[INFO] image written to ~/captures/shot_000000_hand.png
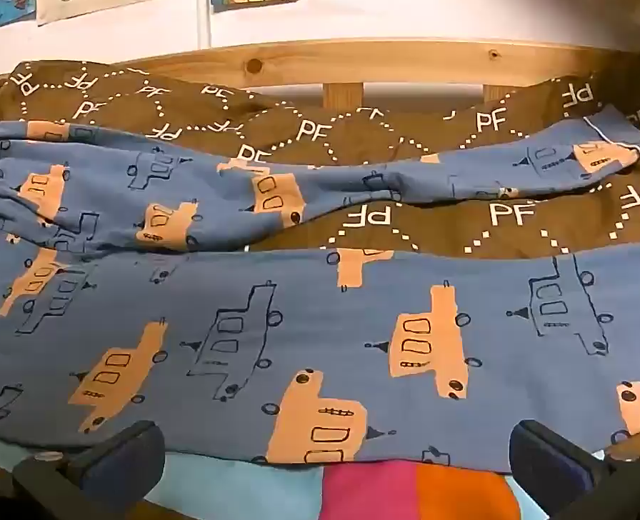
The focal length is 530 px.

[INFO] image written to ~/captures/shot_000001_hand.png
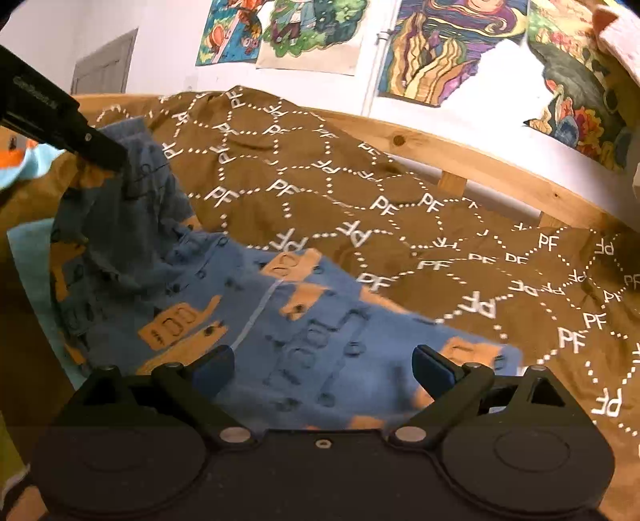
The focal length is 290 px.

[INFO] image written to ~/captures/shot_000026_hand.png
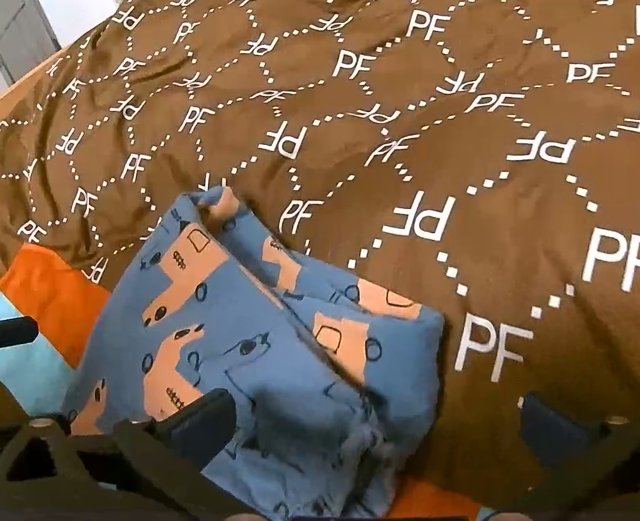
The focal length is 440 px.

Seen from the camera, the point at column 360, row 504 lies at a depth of 15 centimeters.
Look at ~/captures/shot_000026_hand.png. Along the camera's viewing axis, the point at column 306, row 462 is 16 centimeters out.
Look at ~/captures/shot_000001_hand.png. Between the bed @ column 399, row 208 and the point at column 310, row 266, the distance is 19 centimeters.
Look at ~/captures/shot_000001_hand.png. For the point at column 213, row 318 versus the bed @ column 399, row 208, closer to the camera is the point at column 213, row 318.
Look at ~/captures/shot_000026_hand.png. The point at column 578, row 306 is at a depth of 16 centimeters.
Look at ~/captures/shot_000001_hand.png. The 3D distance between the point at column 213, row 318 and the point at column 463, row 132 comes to 51 centimeters.
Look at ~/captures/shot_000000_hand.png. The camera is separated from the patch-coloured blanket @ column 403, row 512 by 18 centimeters.
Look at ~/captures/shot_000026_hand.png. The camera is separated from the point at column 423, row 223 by 21 centimeters.
